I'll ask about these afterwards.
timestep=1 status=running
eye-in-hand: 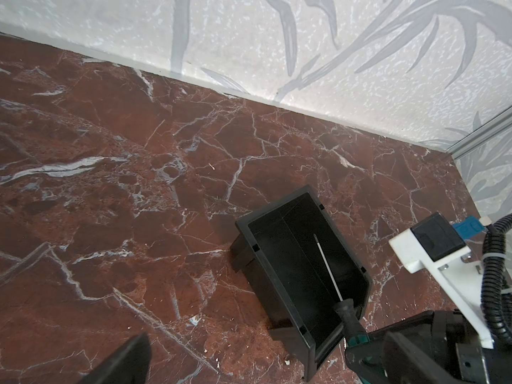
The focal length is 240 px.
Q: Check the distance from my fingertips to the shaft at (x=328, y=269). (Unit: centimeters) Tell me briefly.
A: roughly 26.0 cm
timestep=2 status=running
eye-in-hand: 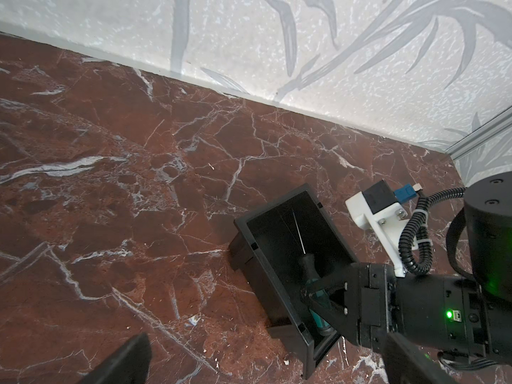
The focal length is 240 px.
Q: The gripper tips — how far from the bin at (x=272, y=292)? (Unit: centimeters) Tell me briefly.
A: 17.3 cm from the fingertips.
